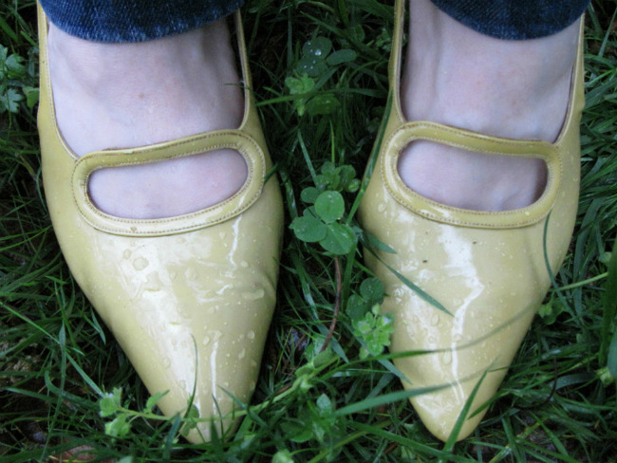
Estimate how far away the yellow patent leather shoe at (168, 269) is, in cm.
23.5
